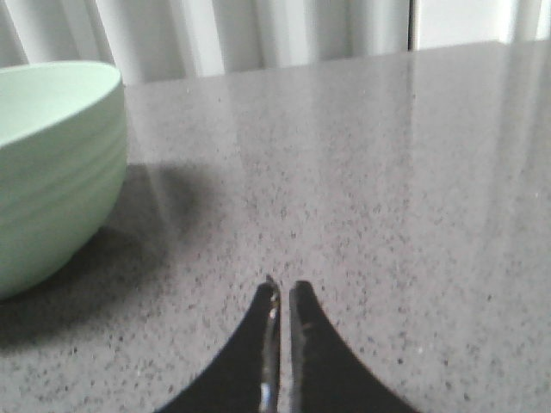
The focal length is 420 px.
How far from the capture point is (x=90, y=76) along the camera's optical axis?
0.288 meters

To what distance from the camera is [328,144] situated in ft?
1.197

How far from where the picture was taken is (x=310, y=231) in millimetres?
256

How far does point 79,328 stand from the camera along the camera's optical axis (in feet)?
0.684

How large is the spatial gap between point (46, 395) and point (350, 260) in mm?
153

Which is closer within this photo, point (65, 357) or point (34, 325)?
point (65, 357)

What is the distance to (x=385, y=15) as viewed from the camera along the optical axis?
22.96 inches

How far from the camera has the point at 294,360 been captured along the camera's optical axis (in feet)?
0.261

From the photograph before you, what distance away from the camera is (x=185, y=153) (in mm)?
386

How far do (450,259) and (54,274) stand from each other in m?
0.223

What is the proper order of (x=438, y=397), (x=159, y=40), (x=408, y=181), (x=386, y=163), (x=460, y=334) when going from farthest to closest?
(x=159, y=40), (x=386, y=163), (x=408, y=181), (x=460, y=334), (x=438, y=397)

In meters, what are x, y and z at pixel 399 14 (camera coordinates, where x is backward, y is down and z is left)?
(-0.580, -0.251, -0.164)

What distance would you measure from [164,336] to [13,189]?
91 mm

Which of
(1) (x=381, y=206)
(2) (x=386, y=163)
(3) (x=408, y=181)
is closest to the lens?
(1) (x=381, y=206)

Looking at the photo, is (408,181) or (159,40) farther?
(159,40)

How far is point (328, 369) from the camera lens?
7.3cm

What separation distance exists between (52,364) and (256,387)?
0.163 m

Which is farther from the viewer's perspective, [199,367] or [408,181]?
[408,181]

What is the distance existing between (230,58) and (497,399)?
1.884 feet

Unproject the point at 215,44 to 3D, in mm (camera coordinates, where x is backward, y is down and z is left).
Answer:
(-620, -225, 93)

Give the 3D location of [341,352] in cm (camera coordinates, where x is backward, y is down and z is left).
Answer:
(-7.8, 2.9, -1.2)

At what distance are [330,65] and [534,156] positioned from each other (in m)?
0.353

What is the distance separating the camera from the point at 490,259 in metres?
0.216
